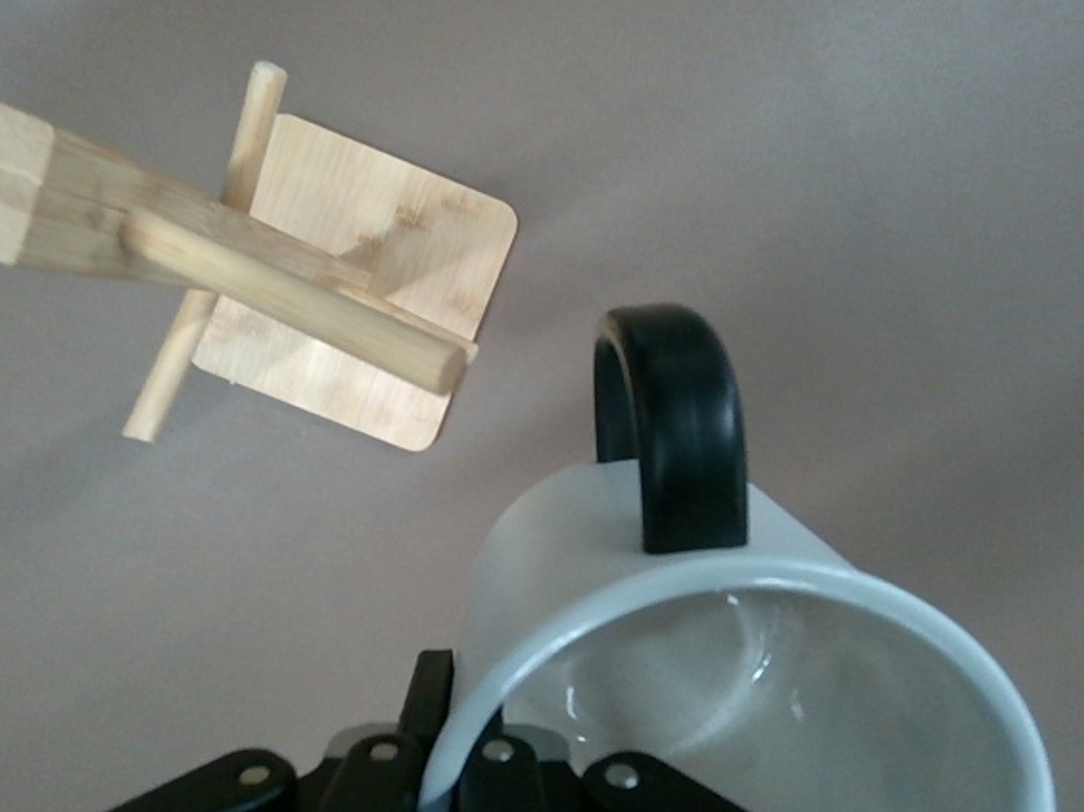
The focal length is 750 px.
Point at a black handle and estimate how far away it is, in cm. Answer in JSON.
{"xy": [666, 402], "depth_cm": 11.6}
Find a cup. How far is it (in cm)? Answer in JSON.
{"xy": [641, 549], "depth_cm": 12.2}
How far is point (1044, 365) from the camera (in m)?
0.472
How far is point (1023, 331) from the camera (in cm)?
46.8
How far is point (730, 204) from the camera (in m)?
0.455
